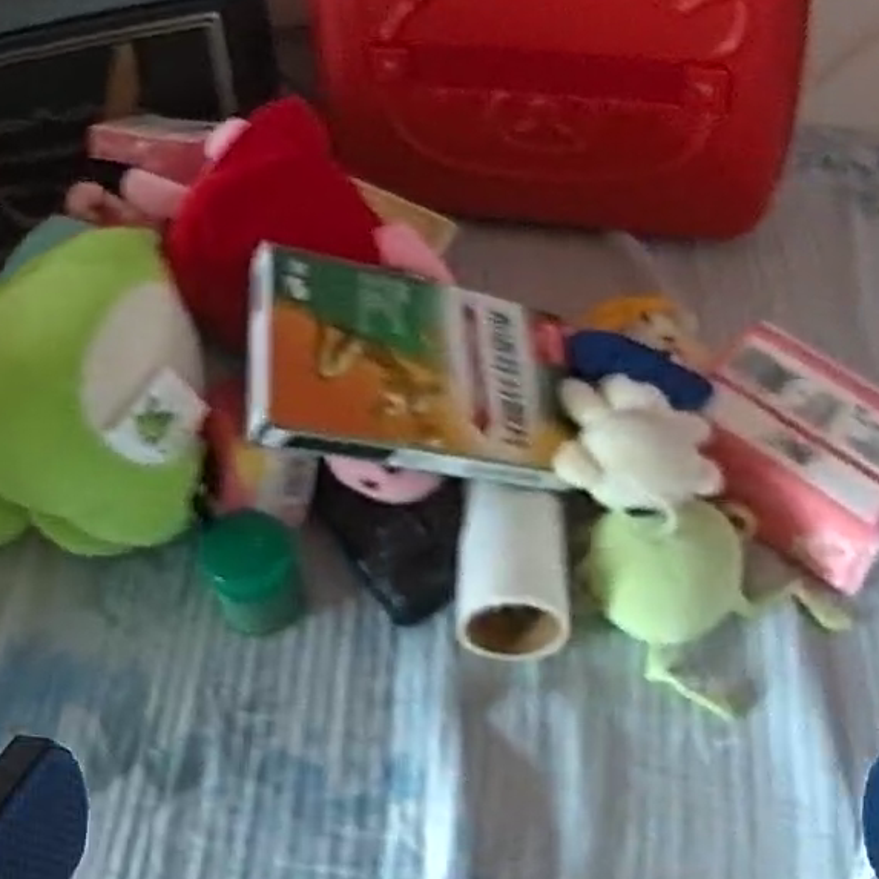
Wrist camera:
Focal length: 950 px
camera depth of the small green plush - 37.3 centimetres
camera depth of the green jar - 38.8 centimetres
camera depth of the white roll - 37.2 centimetres
camera depth of the pink pack - 40.6 centimetres
camera depth of the red carry case - 48.8 centimetres
